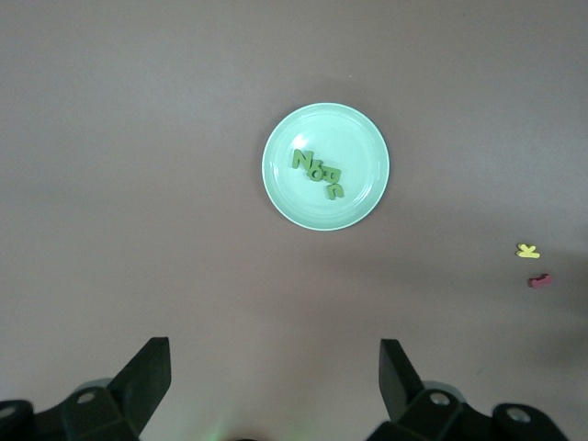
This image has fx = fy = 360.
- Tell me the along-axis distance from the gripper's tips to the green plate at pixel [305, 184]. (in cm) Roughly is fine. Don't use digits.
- Forty-three centimetres.
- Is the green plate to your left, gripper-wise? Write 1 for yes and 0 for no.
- 0
